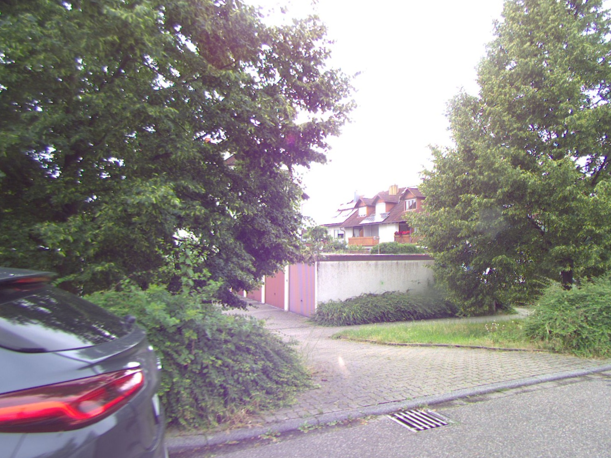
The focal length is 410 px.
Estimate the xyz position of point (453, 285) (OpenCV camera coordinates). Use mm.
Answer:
(5253, 1945, 14245)

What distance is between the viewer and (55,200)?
574 cm

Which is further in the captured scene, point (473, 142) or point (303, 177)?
point (473, 142)

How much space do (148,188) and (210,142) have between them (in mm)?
1292

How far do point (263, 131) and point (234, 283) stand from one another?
493cm

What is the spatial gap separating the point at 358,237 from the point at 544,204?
143 ft

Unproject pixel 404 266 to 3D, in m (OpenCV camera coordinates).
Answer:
(4.29, 1.57, 17.48)

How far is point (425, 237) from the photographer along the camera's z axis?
499 inches

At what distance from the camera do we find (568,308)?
6.56 meters

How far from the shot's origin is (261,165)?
5.97 meters

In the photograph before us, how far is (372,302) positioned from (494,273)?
5.05 metres

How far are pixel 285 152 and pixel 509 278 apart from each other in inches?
324

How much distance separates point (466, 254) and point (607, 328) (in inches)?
217

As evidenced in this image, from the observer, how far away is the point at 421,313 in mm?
16243

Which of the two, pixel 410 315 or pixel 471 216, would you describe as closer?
pixel 471 216

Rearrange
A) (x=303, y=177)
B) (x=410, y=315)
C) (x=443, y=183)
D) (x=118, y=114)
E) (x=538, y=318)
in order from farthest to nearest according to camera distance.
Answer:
(x=410, y=315) > (x=443, y=183) > (x=303, y=177) > (x=538, y=318) > (x=118, y=114)

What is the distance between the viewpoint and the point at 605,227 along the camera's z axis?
30.2 ft

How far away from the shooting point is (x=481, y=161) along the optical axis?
10.1 m

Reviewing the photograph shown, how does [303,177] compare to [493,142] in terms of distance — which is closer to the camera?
[303,177]

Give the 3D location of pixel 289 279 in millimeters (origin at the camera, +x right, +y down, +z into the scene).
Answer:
(-708, 2103, 17763)

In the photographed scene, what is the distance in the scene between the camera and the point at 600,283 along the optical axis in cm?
699

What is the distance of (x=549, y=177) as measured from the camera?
29.6ft

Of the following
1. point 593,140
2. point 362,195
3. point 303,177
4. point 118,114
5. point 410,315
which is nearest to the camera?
point 118,114
